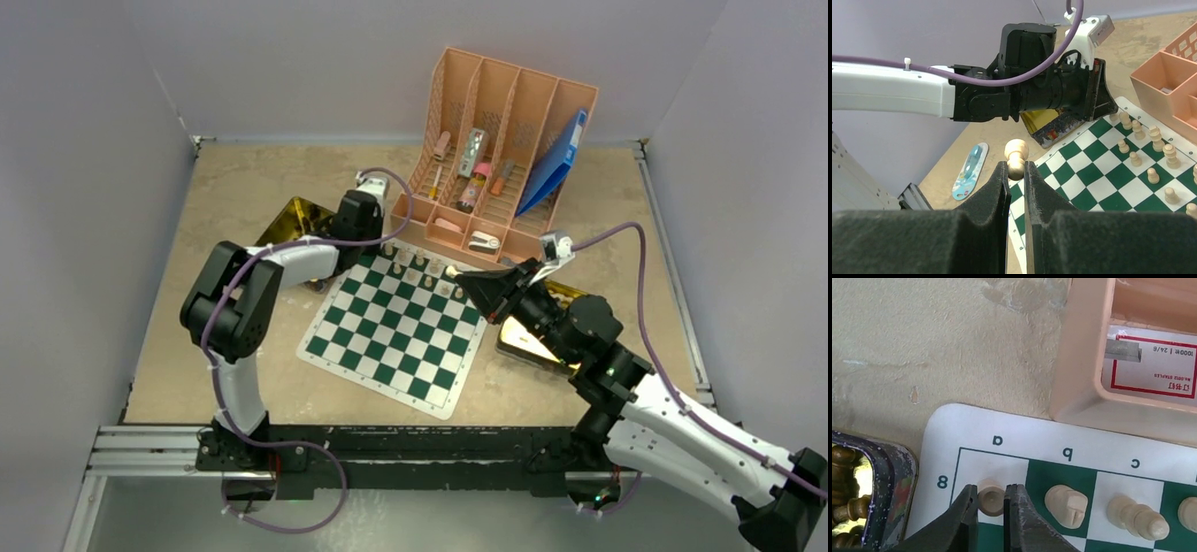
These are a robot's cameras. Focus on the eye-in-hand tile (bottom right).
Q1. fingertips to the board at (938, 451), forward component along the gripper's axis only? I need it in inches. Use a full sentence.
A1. To be level with the board at (938, 451), the gripper must still advance 1.2 inches.

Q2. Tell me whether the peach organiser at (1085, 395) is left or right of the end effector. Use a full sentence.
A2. Relative to the end effector, the peach organiser at (1085, 395) falls on the right.

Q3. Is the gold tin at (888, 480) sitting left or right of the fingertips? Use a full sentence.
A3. Compared with the jaws, the gold tin at (888, 480) is off to the left.

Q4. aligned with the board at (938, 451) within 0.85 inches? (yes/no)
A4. No

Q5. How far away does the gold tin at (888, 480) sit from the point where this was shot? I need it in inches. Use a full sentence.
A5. Looking through the camera, the gold tin at (888, 480) is about 5.1 inches away.

